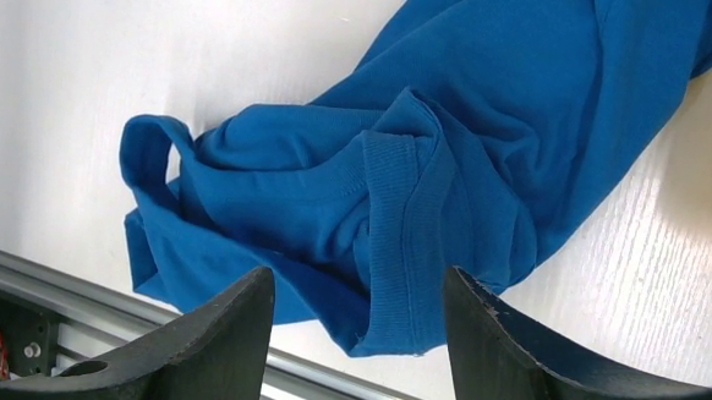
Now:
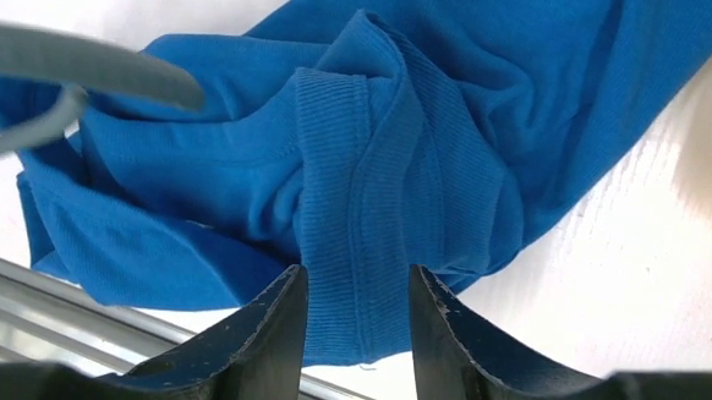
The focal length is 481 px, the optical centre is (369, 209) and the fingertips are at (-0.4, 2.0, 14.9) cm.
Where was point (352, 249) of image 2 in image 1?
[405, 261]
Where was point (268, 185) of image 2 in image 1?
[334, 218]
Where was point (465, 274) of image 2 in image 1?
[492, 286]
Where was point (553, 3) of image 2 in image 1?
[550, 76]
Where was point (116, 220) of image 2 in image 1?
[210, 249]
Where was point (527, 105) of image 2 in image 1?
[535, 152]
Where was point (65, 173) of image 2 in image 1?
[171, 211]
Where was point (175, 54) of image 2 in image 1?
[261, 119]
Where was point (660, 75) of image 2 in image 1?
[635, 127]
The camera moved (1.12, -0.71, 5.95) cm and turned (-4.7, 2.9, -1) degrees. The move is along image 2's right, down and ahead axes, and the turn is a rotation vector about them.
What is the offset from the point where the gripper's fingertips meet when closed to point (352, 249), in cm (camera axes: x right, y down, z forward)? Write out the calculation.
Match in image 1: (405, 261)
Lens distortion: small
Corrected for the turn = (405, 261) rotated by (4.7, -2.9, 1) degrees = (380, 222)
Disparity in x = 380 - 352 = 28 px
Pixels from centre = 380 - 369 = 11 px
Depth = (focal length * move right - pixels from centre * move ahead) / disparity = (481 * 1.12 - 11 * 5.95) / 28 = (538.72 - 65.45) / 28 = 473.27 / 28 = 16.9 cm
Right of the camera = (x - centre x) * depth / focal length = (352 - 369) * 16.9 / 481 = -0.6 cm
Down from the camera = (y - centre y) * depth / focal length = (249 - 209) * 16.9 / 481 = 1.4 cm
From the fingertips = (right, down, depth) - fingertips = (-0.6, 1.4, 16.9) - (-0.4, 2.0, 14.9) = (-0.2, -0.6, 2.0) cm
If I closed now, would that point be between the fingertips? no
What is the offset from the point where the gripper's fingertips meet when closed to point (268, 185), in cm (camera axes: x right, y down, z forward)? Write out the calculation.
Match in image 1: (334, 218)
Lens distortion: small
Corrected for the turn = (334, 218) rotated by (4.7, -2.9, 1) degrees = (310, 178)
Disparity in x = 310 - 268 = 42 px
Pixels from centre = 310 - 369 = -59 px
Depth = (focal length * move right - pixels from centre * move ahead) / disparity = (481 * 1.12 - (-59) * 5.95) / 42 = (538.72 - (-351.05)) / 42 = 889.77 / 42 = 21.2 cm
Right of the camera = (x - centre x) * depth / focal length = (268 - 369) * 21.2 / 481 = -4.5 cm
Down from the camera = (y - centre y) * depth / focal length = (185 - 209) * 21.2 / 481 = -1.1 cm
From the fingertips = (right, down, depth) - fingertips = (-4.5, -1.1, 21.2) - (-0.4, 2.0, 14.9) = (-4.1, -3.1, 6.3) cm
If I closed now, would that point be between the fingertips? no
